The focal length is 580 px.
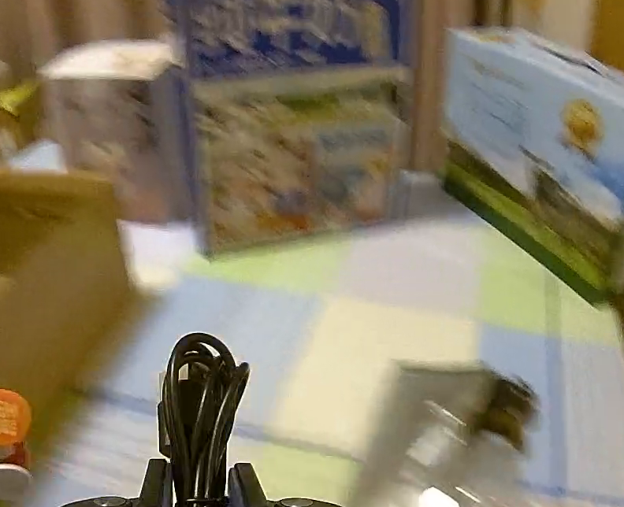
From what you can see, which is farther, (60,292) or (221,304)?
(221,304)

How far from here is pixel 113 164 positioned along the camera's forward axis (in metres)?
0.617

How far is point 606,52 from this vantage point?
2.081 feet

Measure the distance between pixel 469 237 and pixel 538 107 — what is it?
0.171 m

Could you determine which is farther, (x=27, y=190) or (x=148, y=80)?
(x=148, y=80)

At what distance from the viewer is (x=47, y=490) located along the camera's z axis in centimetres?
35.9

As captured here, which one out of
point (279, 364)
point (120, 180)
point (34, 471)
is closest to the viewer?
point (34, 471)

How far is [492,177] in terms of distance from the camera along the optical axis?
2.153 feet

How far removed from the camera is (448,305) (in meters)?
0.552

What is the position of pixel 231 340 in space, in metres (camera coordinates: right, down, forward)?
(-0.069, 0.075, 0.501)

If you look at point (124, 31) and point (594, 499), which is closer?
point (594, 499)

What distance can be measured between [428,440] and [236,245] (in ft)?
1.052

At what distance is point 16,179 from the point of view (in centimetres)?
49.1

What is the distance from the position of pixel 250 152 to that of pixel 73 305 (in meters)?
0.224

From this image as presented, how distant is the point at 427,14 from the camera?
144.0 centimetres

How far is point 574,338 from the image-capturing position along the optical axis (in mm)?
518

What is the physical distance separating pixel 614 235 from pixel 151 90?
0.471 metres

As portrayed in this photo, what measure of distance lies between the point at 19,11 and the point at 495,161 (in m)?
1.648

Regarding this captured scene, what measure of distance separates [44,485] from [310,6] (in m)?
0.452

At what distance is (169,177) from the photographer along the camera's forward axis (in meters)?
0.622

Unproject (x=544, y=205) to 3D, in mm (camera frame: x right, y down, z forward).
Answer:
(249, -56, 593)

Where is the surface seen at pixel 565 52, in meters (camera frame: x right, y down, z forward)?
(0.292, -0.231, 0.597)

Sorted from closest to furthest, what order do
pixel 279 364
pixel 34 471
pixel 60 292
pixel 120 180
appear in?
pixel 34 471 → pixel 60 292 → pixel 279 364 → pixel 120 180
